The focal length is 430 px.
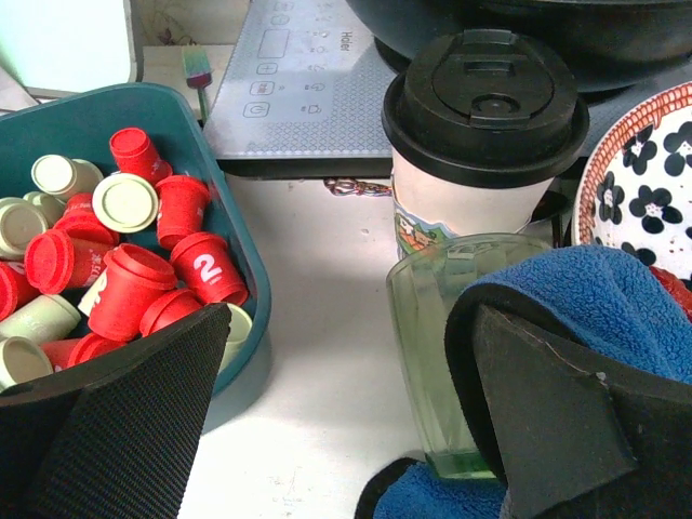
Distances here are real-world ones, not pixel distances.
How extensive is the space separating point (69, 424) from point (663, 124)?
0.282 metres

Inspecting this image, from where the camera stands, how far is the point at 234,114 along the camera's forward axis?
291mm

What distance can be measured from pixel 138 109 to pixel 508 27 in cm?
24.6

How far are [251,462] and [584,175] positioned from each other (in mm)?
215

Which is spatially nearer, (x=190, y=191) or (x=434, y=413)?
(x=434, y=413)

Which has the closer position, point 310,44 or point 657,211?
point 657,211

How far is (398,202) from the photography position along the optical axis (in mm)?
222

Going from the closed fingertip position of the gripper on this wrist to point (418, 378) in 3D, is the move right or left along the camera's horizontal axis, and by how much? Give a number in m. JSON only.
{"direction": "right", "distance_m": 0.035}

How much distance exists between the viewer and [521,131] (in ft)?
0.509

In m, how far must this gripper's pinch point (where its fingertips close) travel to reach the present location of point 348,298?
0.109

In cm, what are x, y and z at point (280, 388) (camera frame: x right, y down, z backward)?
(-3.7, 6.8, -22.7)

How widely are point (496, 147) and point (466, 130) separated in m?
0.013

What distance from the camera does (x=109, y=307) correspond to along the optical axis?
208 millimetres

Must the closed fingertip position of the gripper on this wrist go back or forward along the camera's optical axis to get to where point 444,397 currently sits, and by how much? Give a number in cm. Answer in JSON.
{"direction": "forward", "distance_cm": 2.0}

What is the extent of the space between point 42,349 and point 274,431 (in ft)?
0.385

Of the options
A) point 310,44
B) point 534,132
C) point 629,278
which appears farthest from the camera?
point 310,44

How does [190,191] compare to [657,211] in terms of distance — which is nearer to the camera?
[657,211]

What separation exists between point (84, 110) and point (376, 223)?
0.710 ft

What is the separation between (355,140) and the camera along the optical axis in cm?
26.9

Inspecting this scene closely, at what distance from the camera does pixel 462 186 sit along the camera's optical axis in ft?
0.566

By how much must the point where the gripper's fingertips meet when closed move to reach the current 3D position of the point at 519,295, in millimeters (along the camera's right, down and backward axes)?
(54, -9, 29)

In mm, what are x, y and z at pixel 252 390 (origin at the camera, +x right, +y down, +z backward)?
(-47, 62, -204)

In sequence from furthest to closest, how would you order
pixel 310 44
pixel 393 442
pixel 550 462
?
pixel 310 44 → pixel 393 442 → pixel 550 462

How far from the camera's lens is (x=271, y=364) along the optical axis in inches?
9.16

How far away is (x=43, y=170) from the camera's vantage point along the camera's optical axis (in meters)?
0.271

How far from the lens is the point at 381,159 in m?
0.263

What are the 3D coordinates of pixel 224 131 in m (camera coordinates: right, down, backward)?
(-0.083, -0.087, -0.280)
